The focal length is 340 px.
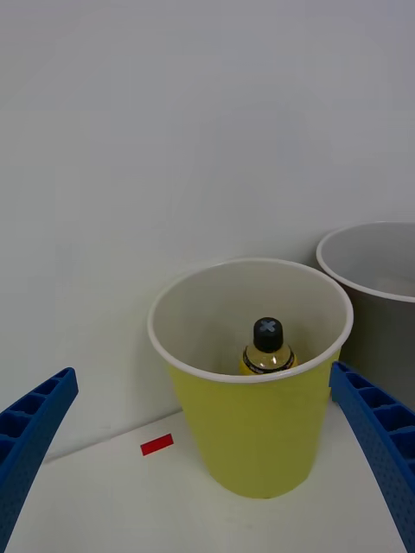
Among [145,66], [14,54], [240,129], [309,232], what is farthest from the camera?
[309,232]

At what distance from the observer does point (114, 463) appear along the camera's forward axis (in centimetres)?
46.3

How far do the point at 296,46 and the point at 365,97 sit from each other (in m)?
0.12

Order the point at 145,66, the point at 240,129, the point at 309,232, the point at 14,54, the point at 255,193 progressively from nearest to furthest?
the point at 14,54 → the point at 145,66 → the point at 240,129 → the point at 255,193 → the point at 309,232

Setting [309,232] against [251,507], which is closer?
[251,507]

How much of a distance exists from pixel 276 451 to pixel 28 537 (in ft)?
1.03

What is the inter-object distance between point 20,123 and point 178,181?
16.2 centimetres

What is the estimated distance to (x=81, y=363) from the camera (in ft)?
1.42

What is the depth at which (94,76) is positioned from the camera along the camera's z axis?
12.61 inches

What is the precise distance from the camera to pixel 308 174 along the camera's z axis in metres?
0.44

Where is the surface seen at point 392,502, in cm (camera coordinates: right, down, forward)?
(5.0, 6.1, 9.1)

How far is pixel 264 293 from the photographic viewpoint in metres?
0.45

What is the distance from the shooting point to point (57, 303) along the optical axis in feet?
1.28

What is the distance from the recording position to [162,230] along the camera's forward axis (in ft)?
1.31

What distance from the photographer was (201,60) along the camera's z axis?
1.139 feet

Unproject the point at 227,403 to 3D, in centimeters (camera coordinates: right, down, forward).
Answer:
(1.9, 10.9, 29.4)

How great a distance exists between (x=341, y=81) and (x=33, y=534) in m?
0.66

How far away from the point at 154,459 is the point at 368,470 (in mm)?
275

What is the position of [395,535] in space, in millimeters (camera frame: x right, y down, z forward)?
(198, 269, 353)

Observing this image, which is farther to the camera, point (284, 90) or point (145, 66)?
point (284, 90)

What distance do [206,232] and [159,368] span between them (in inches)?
8.07

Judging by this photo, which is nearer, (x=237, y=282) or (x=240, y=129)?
(x=240, y=129)

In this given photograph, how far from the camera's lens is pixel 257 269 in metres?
0.44
